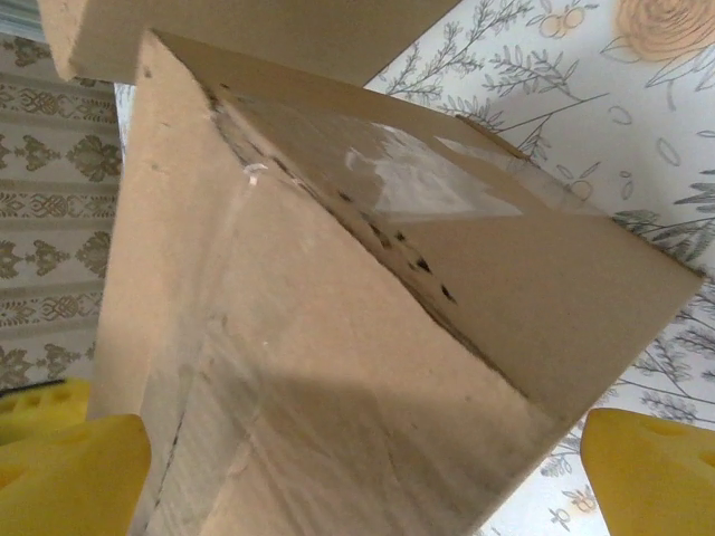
Figure out the distance from the fingertips to the box near column 343, row 39. Report lengths in centimeters. Return JSON. Answer: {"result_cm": 20.8}
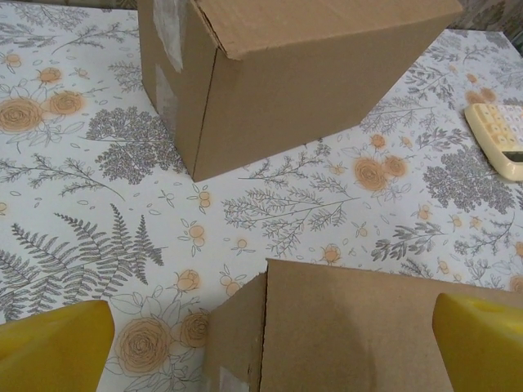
Figure out the distance from the fingertips to the box near column 255, row 77. Report lengths in centimeters. Return JSON. Answer: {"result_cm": 15.5}
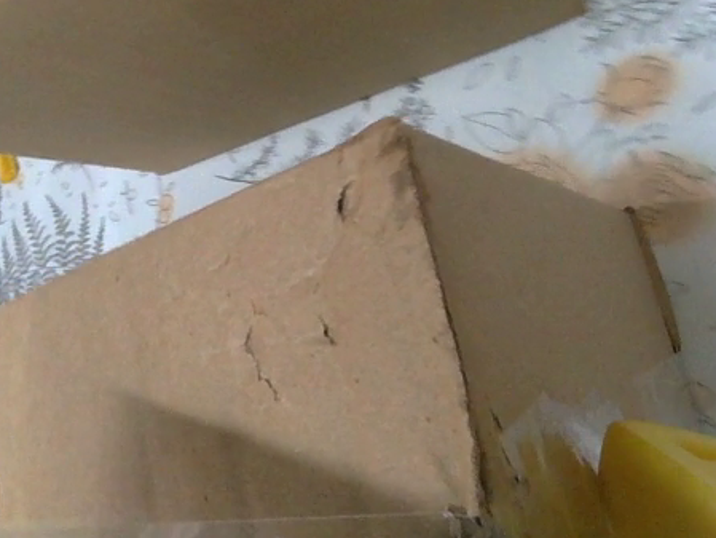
Figure out the distance from the fingertips to the box near column 139, row 2. Report lengths in centimeters. Return JSON. Answer: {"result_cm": 12.5}
